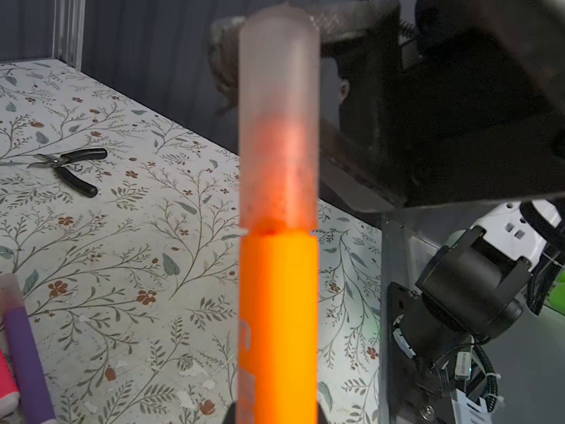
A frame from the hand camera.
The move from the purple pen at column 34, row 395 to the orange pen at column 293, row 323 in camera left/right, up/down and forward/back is 16.0 cm to the right, 9.1 cm up and 17.0 cm back.
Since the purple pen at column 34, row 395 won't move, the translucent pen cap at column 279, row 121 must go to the left in the image to meet it.
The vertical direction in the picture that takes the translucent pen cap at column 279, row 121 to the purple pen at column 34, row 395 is down.
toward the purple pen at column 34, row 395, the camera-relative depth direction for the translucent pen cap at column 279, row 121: farther
